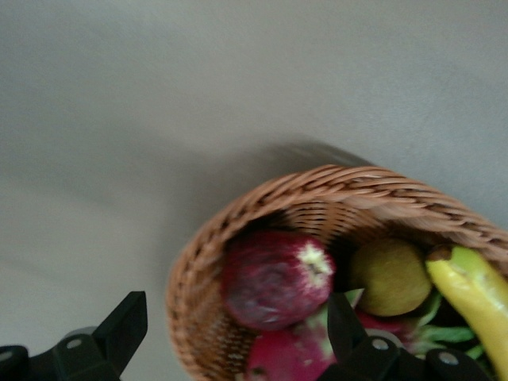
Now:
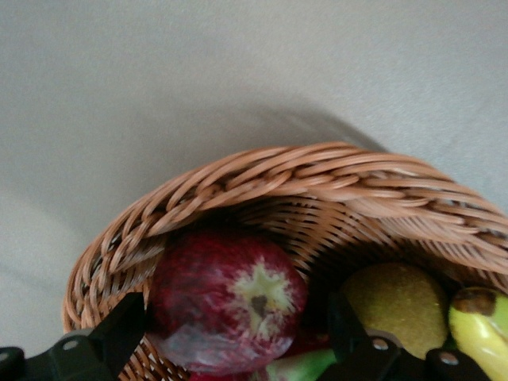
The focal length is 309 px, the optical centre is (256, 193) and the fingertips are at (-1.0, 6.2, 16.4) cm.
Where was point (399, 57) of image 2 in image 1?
[361, 99]
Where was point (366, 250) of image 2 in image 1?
[364, 234]
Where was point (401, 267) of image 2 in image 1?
[389, 240]
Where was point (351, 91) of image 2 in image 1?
[333, 125]
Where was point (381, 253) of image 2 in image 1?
[376, 234]
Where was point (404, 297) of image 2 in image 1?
[392, 258]
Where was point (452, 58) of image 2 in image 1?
[396, 93]
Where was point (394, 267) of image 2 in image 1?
[384, 241]
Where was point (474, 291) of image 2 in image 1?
[439, 247]
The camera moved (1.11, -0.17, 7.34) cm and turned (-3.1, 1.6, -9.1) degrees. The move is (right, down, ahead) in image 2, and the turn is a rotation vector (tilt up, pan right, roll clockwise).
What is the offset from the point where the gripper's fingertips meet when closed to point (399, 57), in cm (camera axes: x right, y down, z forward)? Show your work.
Match in image 1: (361, 99)
Lens distortion: small
Without the rotation = (361, 99) rotated by (3.1, -1.6, 9.1) degrees = (368, 99)
Disparity in y = 99 - 57 = 42 px
Pixels from centre = 99 - 193 = -94 px
Depth = (focal length * move down - pixels from centre * move ahead) / disparity = (309 * (-0.17) - (-94) * 7.34) / 42 = (-52.53 - (-689.96)) / 42 = 637.43 / 42 = 15.2 cm
Right of the camera = (x - centre x) * depth / focal length = (399 - 256) * 15.2 / 309 = 7.0 cm
Down from the camera = (y - centre y) * depth / focal length = (57 - 193) * 15.2 / 309 = -6.7 cm
Offset = (right, down, depth) - fingertips = (7.0, -6.7, 15.2) - (-1.0, 6.2, 16.4) = (8.0, -12.9, -1.2) cm
Between the fingers? no
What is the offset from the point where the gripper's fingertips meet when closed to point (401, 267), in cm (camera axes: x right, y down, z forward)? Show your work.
Match in image 1: (389, 240)
Lens distortion: small
Without the rotation = (389, 240) rotated by (3.1, -1.6, 9.1) degrees = (370, 242)
Disparity in x = 370 - 401 = -31 px
Pixels from centre = 370 - 256 = 114 px
Depth = (focal length * move right - pixels from centre * move ahead) / disparity = (309 * 1.11 - 114 * 7.34) / (-31) = (342.99 - 836.76) / (-31) = -493.77 / (-31) = 15.9 cm
Right of the camera = (x - centre x) * depth / focal length = (401 - 256) * 15.9 / 309 = 7.5 cm
Down from the camera = (y - centre y) * depth / focal length = (267 - 193) * 15.9 / 309 = 3.8 cm
Offset = (right, down, depth) - fingertips = (7.5, 3.8, 15.9) - (-1.0, 6.2, 16.4) = (8.5, -2.4, -0.5) cm
Between the fingers? no
